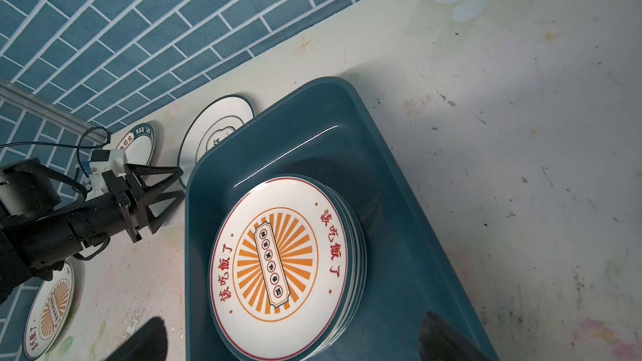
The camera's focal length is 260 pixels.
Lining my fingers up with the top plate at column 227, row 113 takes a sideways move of 11 centimeters left.
